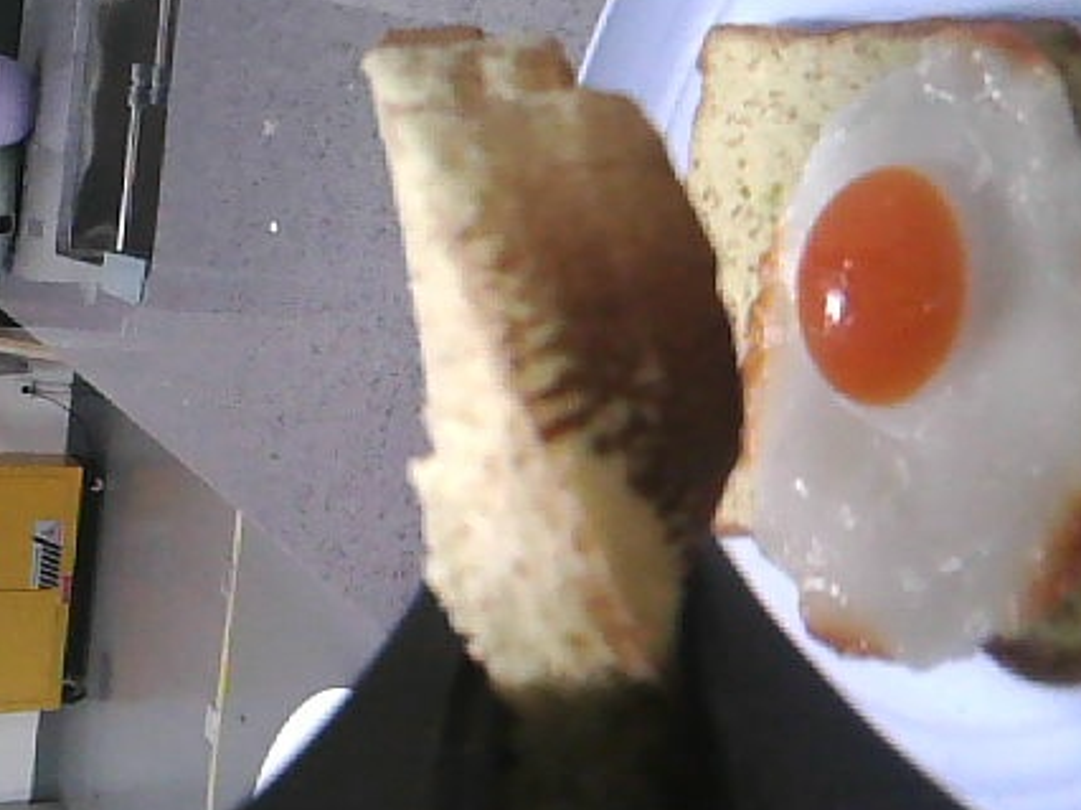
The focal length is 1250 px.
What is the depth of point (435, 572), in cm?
9.0
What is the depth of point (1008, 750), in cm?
21.5
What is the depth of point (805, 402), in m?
0.217
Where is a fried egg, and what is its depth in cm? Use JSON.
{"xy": [952, 308], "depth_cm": 19.4}
